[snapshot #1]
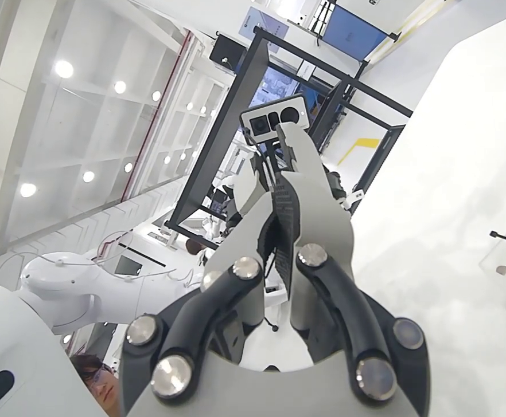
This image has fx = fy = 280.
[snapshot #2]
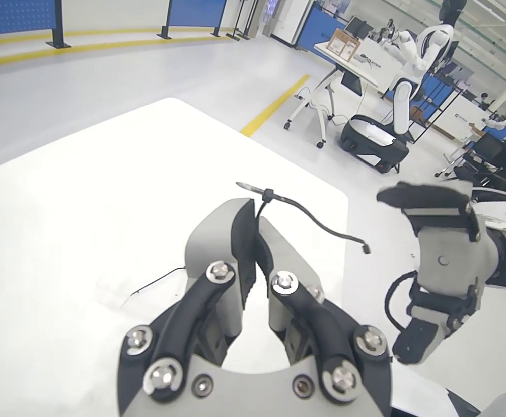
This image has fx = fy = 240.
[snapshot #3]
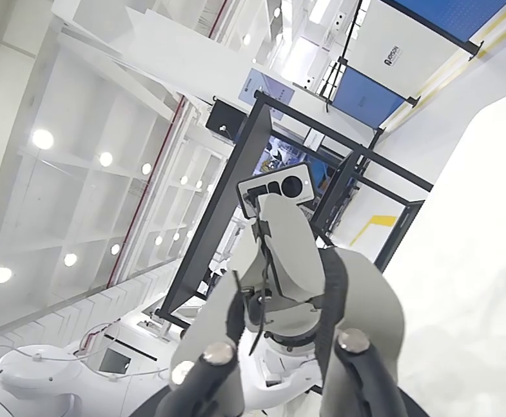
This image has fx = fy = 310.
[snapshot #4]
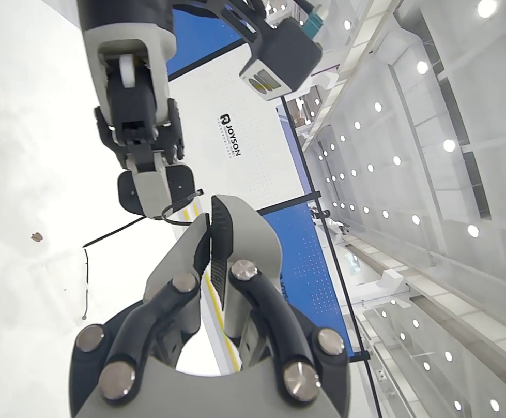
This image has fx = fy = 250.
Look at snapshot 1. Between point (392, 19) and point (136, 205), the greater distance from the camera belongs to point (136, 205).
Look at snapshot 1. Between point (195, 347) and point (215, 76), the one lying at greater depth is point (215, 76).
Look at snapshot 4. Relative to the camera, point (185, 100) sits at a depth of 2.06 m.
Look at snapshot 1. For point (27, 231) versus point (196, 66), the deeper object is point (196, 66).
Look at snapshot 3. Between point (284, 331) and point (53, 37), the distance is 2.90 m.
